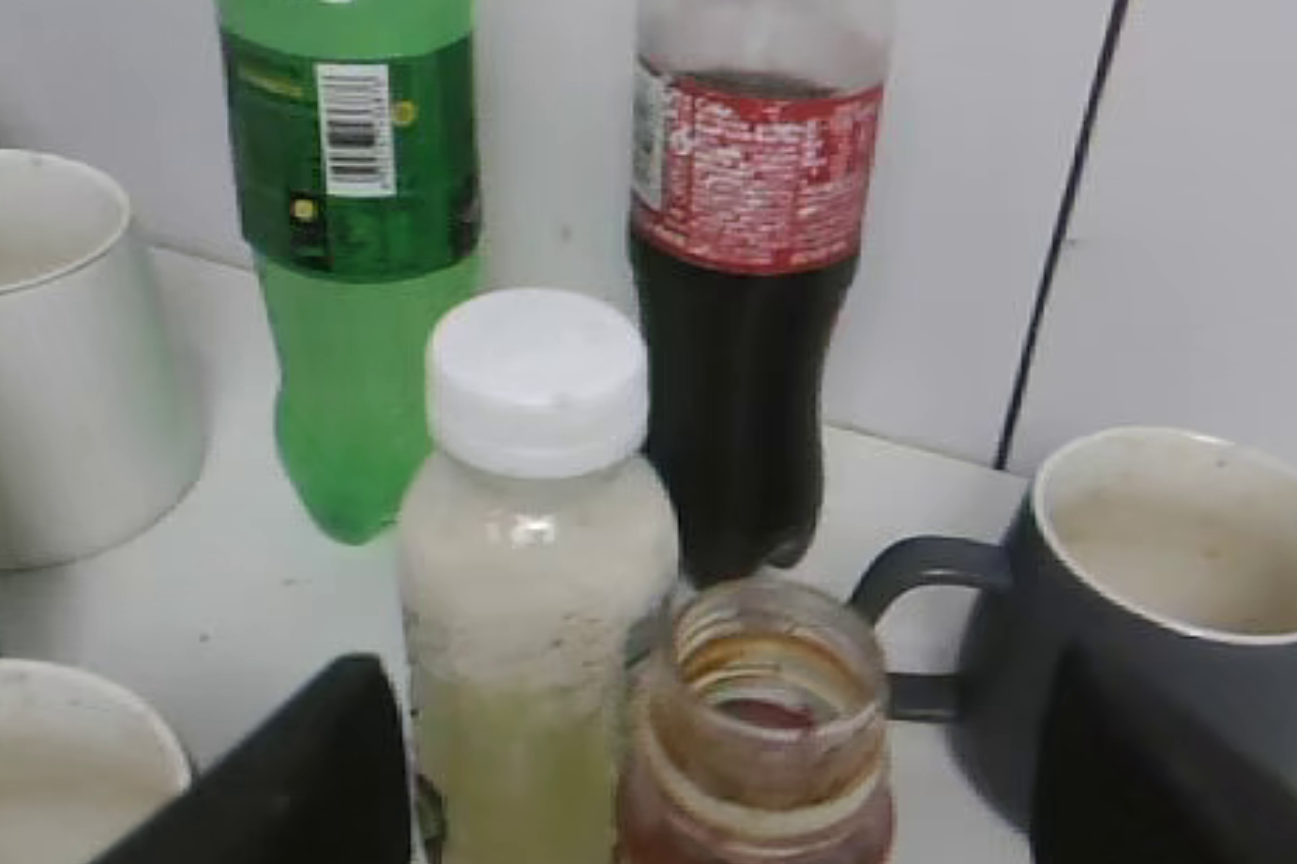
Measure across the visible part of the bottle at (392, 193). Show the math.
Actual size: about 5.6 cm
Opposite edges: (240, 199), (476, 190)
Apparent size = sqrt((476 - 240)^2 + (199 - 190)^2) = 236 px
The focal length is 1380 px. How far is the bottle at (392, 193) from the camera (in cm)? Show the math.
Distance = focal length * actual size / apparent size = 1380 * 5.6 / 236 = 32.7 cm
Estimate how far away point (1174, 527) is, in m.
0.350
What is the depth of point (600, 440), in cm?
23.9
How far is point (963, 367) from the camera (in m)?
0.440
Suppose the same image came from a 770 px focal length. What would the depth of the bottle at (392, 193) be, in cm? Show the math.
Distance = focal length * actual size / apparent size = 770 * 5.6 / 236 = 18.3 cm
